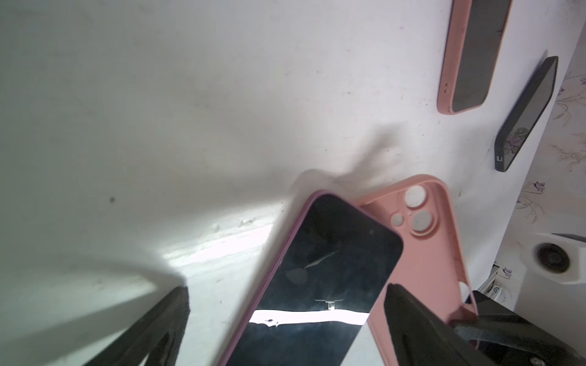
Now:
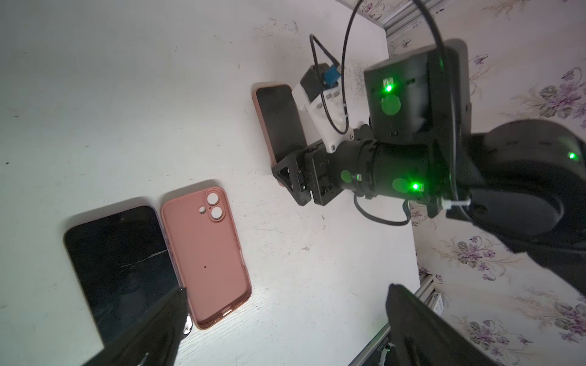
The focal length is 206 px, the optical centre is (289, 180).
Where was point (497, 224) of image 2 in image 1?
moved
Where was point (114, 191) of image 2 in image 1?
[218, 83]
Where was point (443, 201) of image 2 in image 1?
out of view
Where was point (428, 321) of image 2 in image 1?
on the gripper
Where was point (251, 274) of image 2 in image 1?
hidden
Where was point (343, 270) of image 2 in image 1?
hidden
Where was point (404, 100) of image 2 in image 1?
out of view
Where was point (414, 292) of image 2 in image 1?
[481, 283]
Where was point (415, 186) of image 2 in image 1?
out of view
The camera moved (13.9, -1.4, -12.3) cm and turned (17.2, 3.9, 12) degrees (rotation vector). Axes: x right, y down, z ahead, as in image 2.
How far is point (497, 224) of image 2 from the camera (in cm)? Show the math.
Match in image 1: it moved, so can't triangulate
Depth ≈ 14.5 cm
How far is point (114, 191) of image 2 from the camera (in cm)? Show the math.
Match in image 1: (218, 83)
Lens distortion: small
Corrected for the turn = (218, 83) rotated by (-17.2, -3.9, -12) degrees = (197, 166)
Parallax in x = 197 − 114 = 83 px
Pixels from centre = 197 − 289 = -92 px
Depth = (focal length × move right − pixels from centre × move ahead) / parallax = (206 × 13.9 − (-92) × (-12.3)) / 83 = (2863.4 − 1131.6) / 83 = 1731.8 / 83 = 20.9 cm
